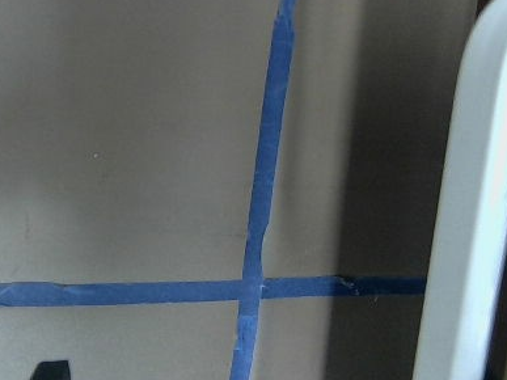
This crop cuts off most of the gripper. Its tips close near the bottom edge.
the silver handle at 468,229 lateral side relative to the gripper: right
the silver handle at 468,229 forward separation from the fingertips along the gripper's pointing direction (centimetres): 0.5
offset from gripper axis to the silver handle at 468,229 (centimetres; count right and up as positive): [5.7, 3.7]
